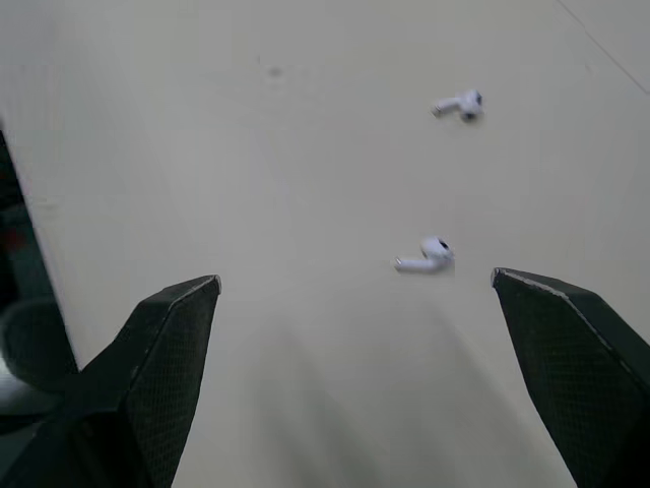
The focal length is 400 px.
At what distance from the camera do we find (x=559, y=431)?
0.075m

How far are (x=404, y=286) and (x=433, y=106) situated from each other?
119 millimetres

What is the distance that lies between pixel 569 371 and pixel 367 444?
10.8 centimetres

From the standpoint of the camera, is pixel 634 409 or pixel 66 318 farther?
pixel 66 318

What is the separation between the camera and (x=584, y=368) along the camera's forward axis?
0.223 ft

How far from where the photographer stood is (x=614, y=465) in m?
0.062

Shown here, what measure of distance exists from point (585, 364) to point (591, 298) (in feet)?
0.042

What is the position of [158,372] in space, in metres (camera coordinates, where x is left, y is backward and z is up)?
(0.028, -0.066, -0.021)

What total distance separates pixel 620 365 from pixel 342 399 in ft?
0.398

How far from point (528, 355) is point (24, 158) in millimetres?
263

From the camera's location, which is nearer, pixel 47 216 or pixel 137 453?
pixel 137 453

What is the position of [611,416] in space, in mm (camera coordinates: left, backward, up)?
(-45, -62, -27)

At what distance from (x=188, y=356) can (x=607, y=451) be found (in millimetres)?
75

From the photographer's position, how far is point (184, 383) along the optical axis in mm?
77

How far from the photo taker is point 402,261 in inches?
8.00

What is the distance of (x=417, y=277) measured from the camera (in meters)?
0.199

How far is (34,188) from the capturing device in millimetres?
215

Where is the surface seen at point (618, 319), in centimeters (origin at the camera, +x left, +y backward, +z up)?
(-5.0, -6.8, -1.3)

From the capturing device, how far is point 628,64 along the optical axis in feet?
0.901

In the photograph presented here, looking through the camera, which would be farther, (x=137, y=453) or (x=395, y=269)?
(x=395, y=269)

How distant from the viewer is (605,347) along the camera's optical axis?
63 mm
